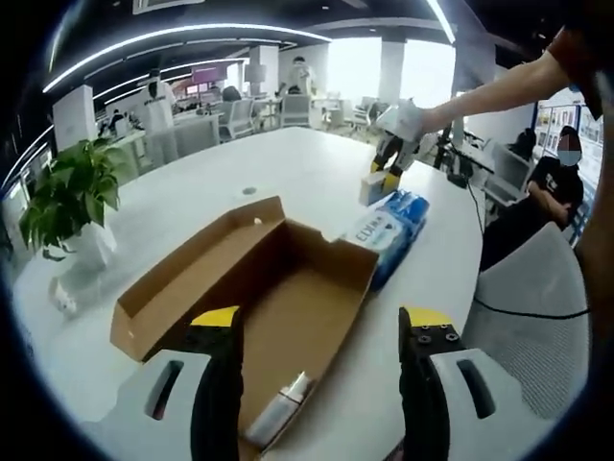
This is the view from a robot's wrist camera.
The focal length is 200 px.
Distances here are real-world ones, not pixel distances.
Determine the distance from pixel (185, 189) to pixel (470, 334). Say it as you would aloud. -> eight hundred twenty-four millimetres
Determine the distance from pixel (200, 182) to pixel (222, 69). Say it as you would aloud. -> three thousand five millimetres
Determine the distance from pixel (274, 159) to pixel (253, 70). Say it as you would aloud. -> three thousand four hundred seventy-nine millimetres
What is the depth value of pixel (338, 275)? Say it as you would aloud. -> three hundred thirteen millimetres
